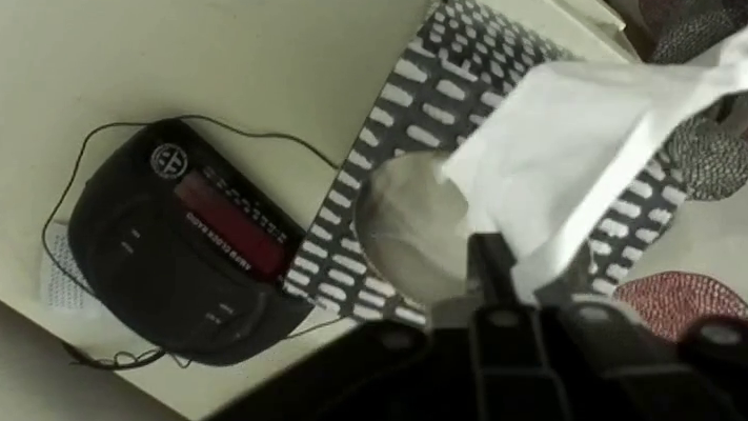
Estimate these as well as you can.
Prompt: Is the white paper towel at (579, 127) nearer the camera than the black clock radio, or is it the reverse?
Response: The white paper towel, it seems.

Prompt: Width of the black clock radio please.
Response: Something like 0.135 metres.

